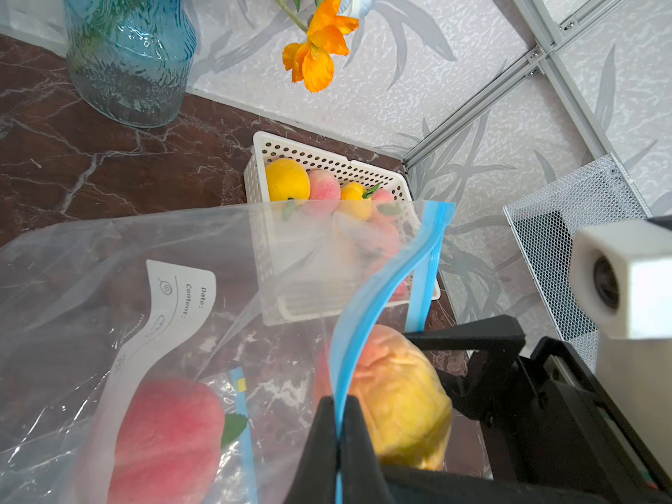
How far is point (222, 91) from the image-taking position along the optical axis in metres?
0.509

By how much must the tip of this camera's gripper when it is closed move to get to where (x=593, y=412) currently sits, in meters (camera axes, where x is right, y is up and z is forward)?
(0.108, -0.014, 0.022)

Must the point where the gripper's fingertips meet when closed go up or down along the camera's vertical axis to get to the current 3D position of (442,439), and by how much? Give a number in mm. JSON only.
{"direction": "down", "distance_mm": 19}

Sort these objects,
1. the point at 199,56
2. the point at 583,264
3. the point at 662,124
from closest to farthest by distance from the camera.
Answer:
the point at 583,264 → the point at 199,56 → the point at 662,124

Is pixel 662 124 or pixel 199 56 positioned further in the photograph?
pixel 662 124

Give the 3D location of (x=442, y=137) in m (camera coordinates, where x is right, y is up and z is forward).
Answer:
(0.296, 0.297, 0.776)

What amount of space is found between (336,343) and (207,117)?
1.572ft

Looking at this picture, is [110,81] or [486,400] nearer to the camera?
[486,400]

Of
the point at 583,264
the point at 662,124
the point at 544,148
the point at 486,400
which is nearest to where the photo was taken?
the point at 583,264

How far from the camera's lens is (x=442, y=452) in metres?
0.110

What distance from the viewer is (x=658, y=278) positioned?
84 mm

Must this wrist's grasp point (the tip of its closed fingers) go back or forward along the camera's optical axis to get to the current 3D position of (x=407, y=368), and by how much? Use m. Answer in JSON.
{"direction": "forward", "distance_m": 0.022}

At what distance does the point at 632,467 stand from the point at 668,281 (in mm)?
66

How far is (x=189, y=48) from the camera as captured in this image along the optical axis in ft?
1.126

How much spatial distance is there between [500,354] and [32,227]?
424 millimetres

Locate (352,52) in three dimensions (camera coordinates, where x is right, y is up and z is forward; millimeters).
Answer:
(30, 342, 515)

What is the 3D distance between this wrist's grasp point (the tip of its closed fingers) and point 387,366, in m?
0.030

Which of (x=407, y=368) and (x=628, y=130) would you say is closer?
(x=407, y=368)

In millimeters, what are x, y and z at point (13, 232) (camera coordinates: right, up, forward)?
(-311, 18, 277)

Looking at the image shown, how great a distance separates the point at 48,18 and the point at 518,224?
78.4 centimetres

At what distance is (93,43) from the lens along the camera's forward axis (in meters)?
0.296

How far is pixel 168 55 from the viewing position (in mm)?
328

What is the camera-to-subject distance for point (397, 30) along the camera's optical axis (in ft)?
1.640

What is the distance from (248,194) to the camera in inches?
17.38

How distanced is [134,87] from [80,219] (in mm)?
157

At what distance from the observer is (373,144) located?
76.5 centimetres

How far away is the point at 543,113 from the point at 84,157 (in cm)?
82.7
